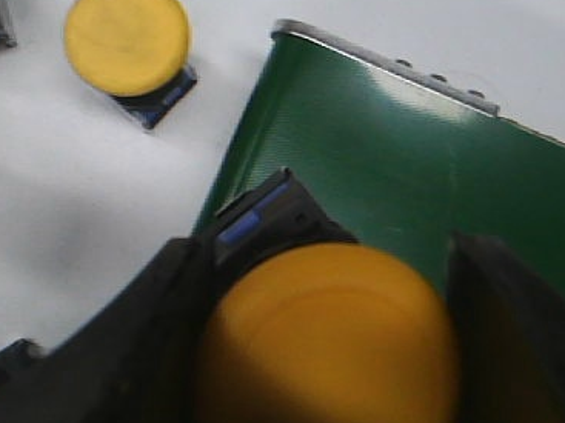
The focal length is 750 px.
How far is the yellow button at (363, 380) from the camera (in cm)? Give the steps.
Physical size ≈ 3.7 cm
Edges: (197, 380), (456, 380)
Apparent size = 456 − 197 = 259 px
Distance = focal length × physical size ÷ apparent size = 750 × 3.7 ÷ 259 = 10.7 cm
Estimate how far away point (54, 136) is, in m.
0.299
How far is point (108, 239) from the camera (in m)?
0.295
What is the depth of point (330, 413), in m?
0.101
